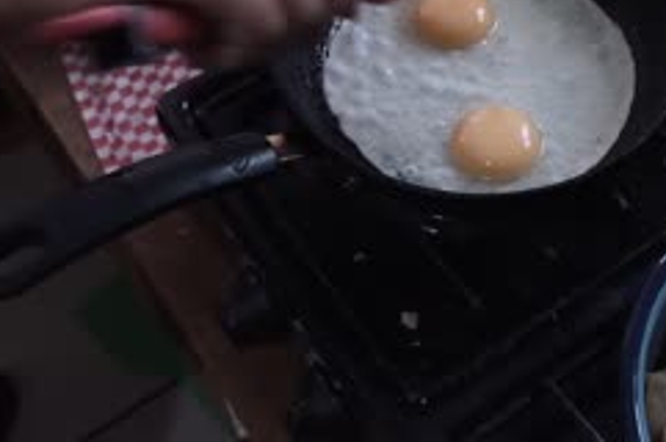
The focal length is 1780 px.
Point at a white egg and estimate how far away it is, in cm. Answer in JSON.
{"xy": [498, 70], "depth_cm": 98.9}
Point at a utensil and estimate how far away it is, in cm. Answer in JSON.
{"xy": [313, 114], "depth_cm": 92.3}
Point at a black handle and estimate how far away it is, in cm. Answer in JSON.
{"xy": [109, 211], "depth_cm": 77.7}
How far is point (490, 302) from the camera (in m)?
0.846
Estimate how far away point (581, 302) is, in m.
0.834
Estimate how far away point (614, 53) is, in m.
0.987
